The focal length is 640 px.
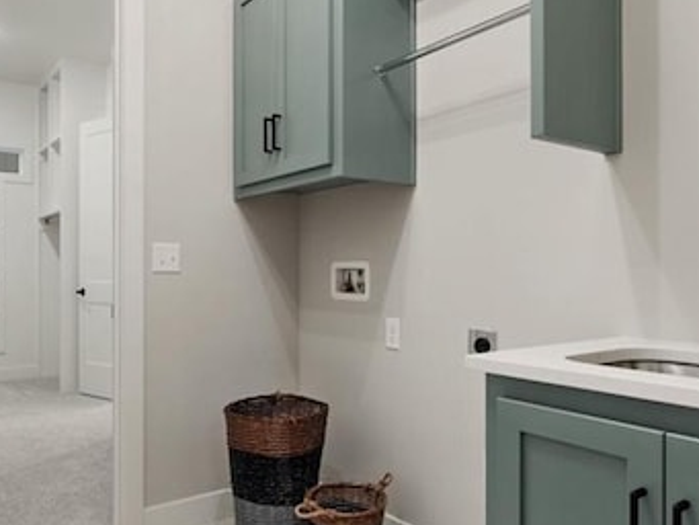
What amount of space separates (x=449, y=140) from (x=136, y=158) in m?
1.21

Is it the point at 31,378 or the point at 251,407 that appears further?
the point at 31,378

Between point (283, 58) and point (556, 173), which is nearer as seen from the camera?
point (556, 173)

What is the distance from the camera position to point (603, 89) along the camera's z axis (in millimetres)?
1709

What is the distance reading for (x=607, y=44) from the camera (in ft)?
5.65

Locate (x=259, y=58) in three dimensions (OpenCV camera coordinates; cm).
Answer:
(-37, -83, 260)

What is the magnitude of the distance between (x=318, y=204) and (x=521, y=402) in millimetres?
1679

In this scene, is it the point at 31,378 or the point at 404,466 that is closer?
the point at 404,466

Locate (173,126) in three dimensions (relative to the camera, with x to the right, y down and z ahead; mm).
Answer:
(-732, -562, 2607)

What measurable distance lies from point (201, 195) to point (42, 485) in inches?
66.8

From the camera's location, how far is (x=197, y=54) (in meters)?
2.68

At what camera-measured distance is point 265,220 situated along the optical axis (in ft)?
9.40

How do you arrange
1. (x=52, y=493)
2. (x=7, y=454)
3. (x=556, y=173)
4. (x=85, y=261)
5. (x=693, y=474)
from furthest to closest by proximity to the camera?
1. (x=85, y=261)
2. (x=7, y=454)
3. (x=52, y=493)
4. (x=556, y=173)
5. (x=693, y=474)

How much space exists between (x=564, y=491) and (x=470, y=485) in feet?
3.17

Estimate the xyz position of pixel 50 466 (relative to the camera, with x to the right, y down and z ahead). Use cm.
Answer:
(-164, 111, 340)

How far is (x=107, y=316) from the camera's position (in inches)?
205

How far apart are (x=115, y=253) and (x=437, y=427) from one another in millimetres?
1386

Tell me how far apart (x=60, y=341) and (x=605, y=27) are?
536 cm

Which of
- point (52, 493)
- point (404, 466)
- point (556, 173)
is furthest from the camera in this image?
point (52, 493)

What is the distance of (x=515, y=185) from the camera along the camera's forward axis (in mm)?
2030

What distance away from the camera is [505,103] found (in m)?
2.05

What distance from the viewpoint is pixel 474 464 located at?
213 cm

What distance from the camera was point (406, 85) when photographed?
2357 mm
